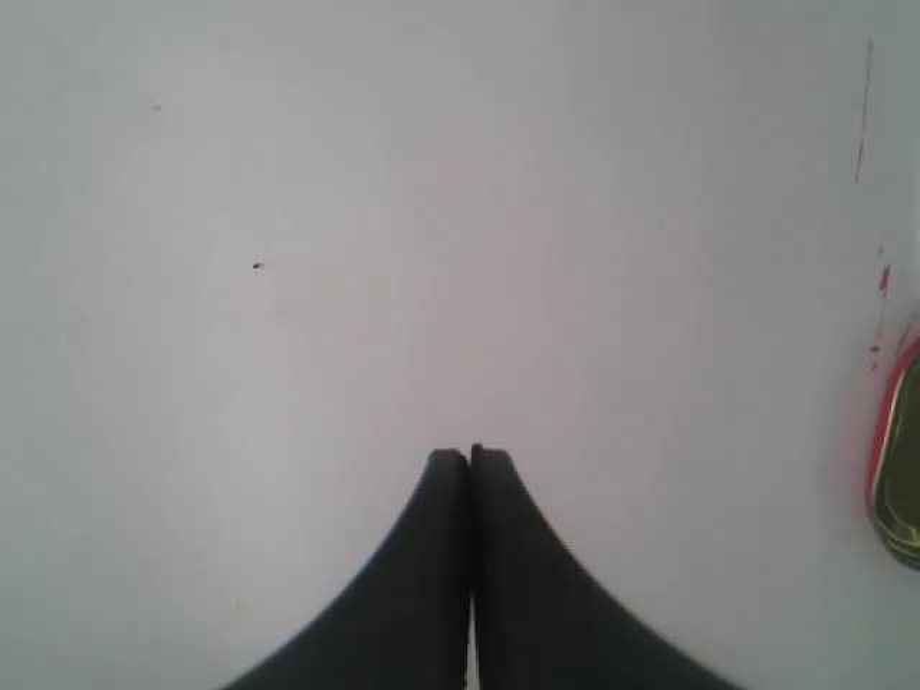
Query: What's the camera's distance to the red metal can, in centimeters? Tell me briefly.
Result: Close to 22.2 centimeters.
